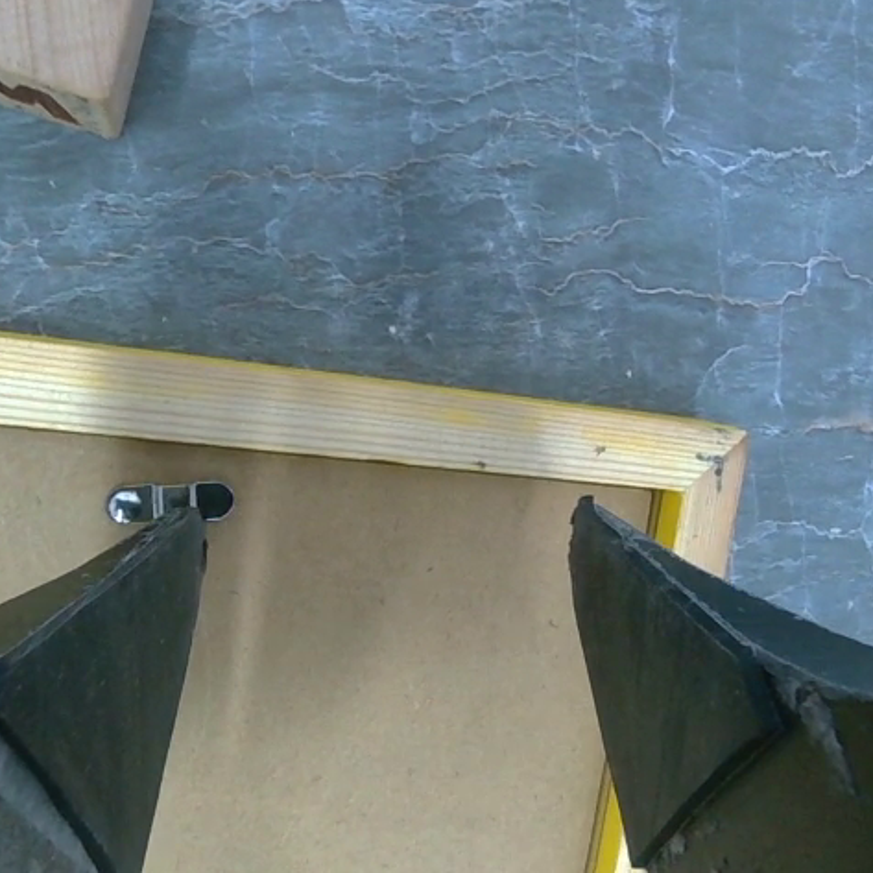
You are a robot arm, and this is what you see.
What is the separation between the fingertips and the backing board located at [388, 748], in inches? Just the number.
Answer: 2.6
